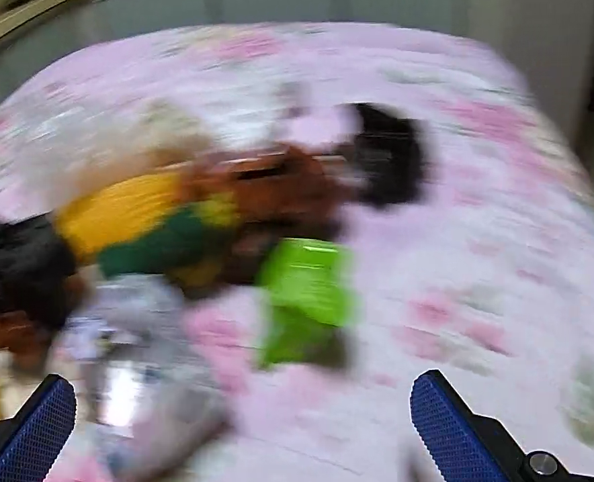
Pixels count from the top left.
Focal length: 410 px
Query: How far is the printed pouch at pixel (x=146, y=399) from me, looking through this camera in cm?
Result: 12.9 centimetres.
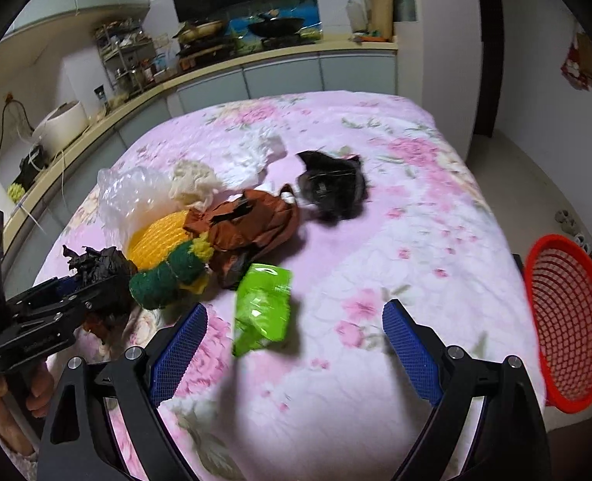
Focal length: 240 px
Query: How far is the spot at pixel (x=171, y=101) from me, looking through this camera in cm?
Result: 97.0 centimetres.
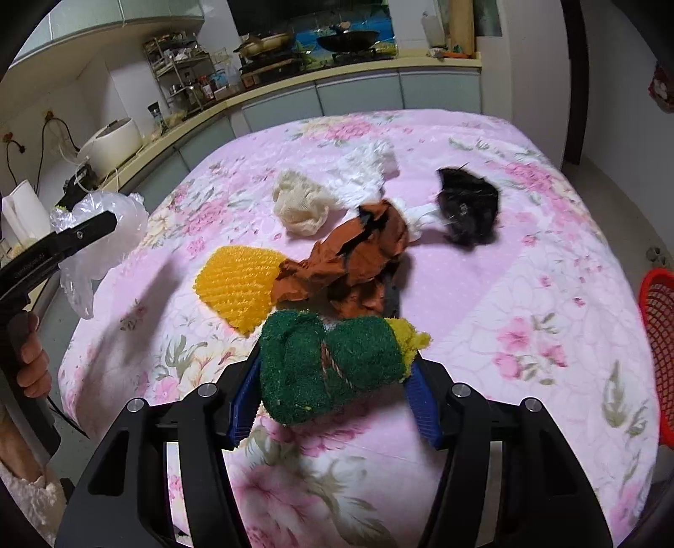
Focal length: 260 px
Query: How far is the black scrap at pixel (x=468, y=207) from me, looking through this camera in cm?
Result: 16.1 centimetres.
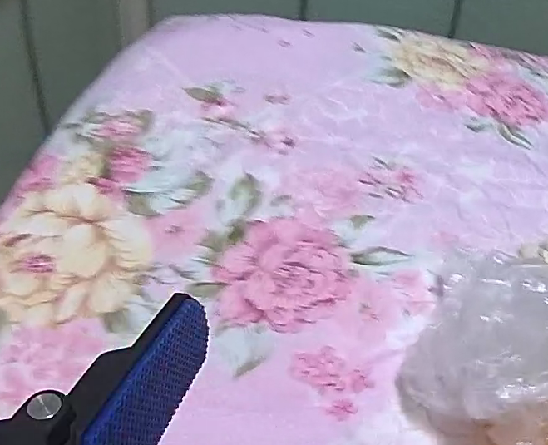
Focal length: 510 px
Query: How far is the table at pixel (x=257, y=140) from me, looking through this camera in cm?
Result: 35.4 centimetres.
